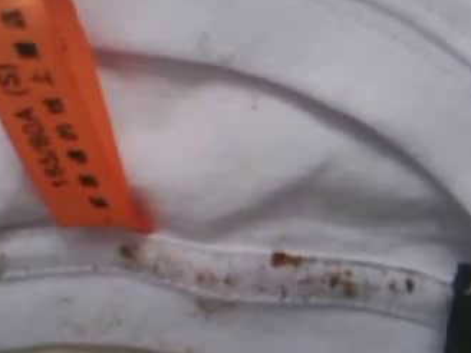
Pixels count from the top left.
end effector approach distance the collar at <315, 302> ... 11 mm
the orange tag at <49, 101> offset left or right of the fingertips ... Left 20 mm
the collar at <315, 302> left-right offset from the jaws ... Right 25 mm
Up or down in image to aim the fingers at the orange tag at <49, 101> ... Up
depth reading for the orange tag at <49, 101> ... 108 mm
